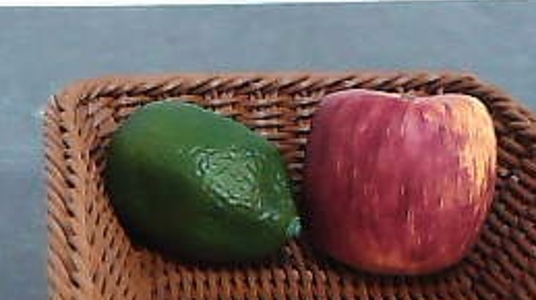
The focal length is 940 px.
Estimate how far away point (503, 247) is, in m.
0.362
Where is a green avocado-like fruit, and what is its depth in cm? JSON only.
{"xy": [199, 189], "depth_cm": 34.9}
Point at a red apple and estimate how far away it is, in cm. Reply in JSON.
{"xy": [400, 164], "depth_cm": 33.3}
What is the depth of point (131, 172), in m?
0.364
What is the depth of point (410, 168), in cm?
33.2
